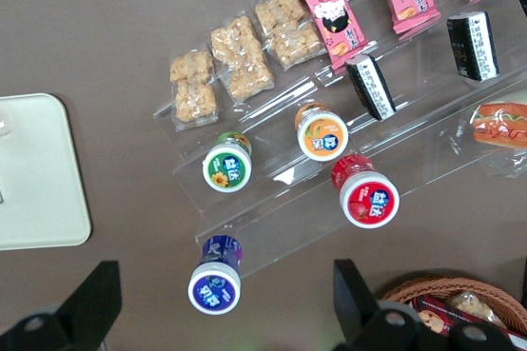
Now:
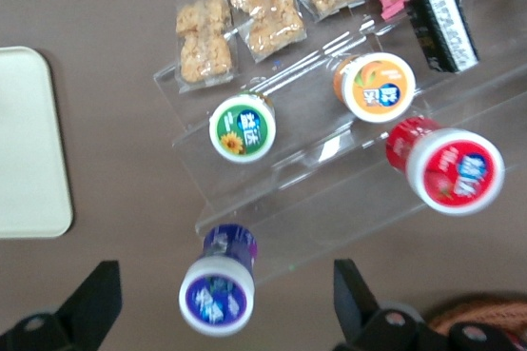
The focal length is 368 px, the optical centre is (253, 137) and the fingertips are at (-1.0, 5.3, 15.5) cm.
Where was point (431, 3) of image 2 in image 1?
[360, 73]
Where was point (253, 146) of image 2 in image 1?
[235, 181]
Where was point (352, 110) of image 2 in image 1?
[305, 153]
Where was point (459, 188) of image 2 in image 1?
[372, 212]
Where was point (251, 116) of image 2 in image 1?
[233, 160]
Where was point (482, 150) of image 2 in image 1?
[385, 187]
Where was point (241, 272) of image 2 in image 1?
[230, 272]
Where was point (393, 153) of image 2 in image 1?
[335, 182]
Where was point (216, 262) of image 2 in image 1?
[212, 266]
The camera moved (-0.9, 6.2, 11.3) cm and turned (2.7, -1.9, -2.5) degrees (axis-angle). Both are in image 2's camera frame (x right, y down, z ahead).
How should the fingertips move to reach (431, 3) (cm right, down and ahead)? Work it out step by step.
Match in image 1: (360, 73)
Lens distortion: small
Corrected for the turn = (360, 73) rotated by (-2.7, 1.9, 2.5) degrees = (375, 95)
Shift in y = 95 − 3 = 92 px
Pixels from centre = 95 − 137 = -42 px
Depth = (focal length × move down − pixels from centre × move ahead) ÷ shift = (368 × 6.2 − (-42) × 11.3) ÷ 92 = (2281.6 − (-474.6)) ÷ 92 = 2756.2 ÷ 92 = 30.0 cm
Right of the camera ≈ 14.7 cm
Down from the camera ≈ -11.1 cm
Offset = (right, down, depth) − fingertips = (14.7, -11.1, 30.0) − (-1.0, 5.3, 15.5) = (15.7, -16.4, 14.5) cm
Between the fingers? no
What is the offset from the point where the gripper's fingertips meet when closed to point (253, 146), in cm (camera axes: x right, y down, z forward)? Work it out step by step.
Match in image 1: (235, 181)
Lens distortion: small
Corrected for the turn = (235, 181) rotated by (-2.7, 1.9, 2.5) degrees = (245, 198)
Shift in y = 198 − 146 = 52 px
Pixels from centre = 198 − 137 = 61 px
Depth = (focal length × move down − pixels from centre × move ahead) ÷ shift = (368 × 6.2 − 61 × 11.3) ÷ 52 = (2281.6 − 689.3) ÷ 52 = 1592.3 ÷ 52 = 30.6 cm
Right of the camera = (x − centre x) × depth ÷ focal length = (253 − 253) × 30.6 ÷ 368 = 0.0 cm
Down from the camera = (y − centre y) × depth ÷ focal length = (146 − 137) × 30.6 ÷ 368 = 0.7 cm
Offset = (right, down, depth) − fingertips = (0.0, 0.7, 30.6) − (-1.0, 5.3, 15.5) = (1.0, -4.6, 15.1) cm
Between the fingers? no
